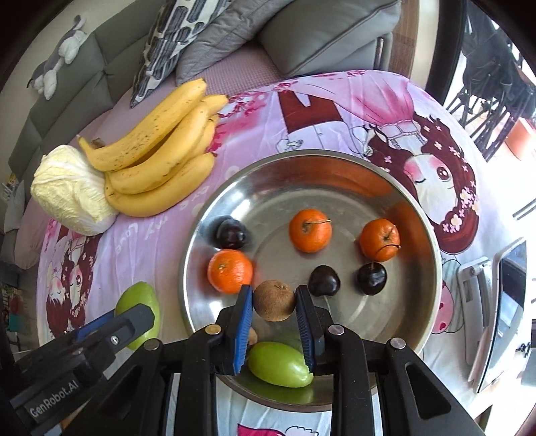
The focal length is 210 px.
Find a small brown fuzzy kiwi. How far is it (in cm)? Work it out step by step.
Position in the image: (274, 300)
Edge pixels: (274, 279), (274, 322)
Span in the image = 322 − 279 = 43 px
Actual span ≈ 2.5 cm
Distance from the camera = focal length × actual span ÷ span in the image = 210 × 2.5 ÷ 43 = 12.2 cm
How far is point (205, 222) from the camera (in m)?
0.19
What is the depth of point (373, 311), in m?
0.16
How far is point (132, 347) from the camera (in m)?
0.12
